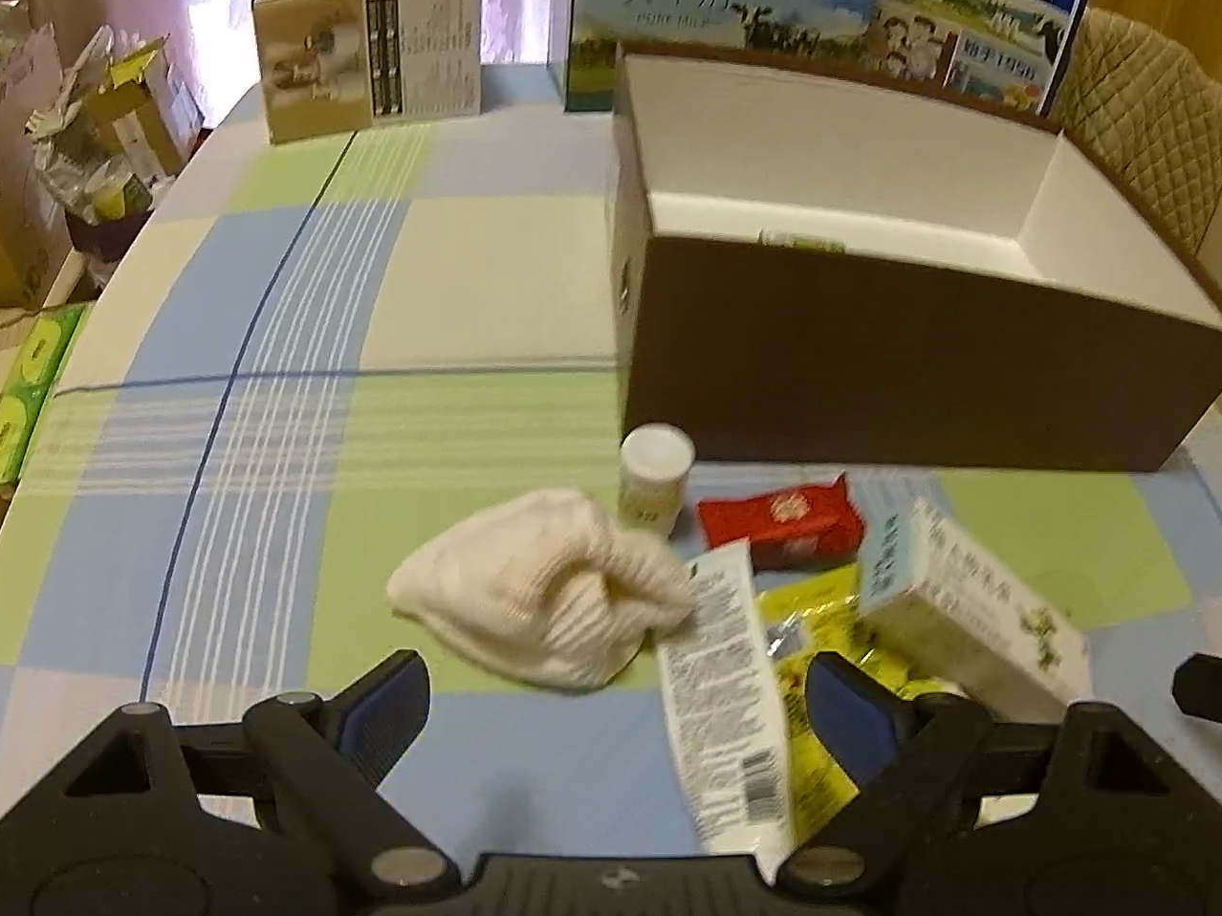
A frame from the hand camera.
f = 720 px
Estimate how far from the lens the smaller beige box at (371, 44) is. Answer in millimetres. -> 455 mm.
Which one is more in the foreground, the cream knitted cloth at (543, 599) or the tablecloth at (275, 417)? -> The cream knitted cloth.
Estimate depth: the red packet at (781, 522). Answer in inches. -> 11.1 in.
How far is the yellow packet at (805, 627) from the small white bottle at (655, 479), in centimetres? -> 7.8 cm.
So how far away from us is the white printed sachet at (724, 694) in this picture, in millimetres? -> 243 mm.
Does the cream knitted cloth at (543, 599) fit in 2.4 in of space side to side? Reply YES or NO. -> NO.
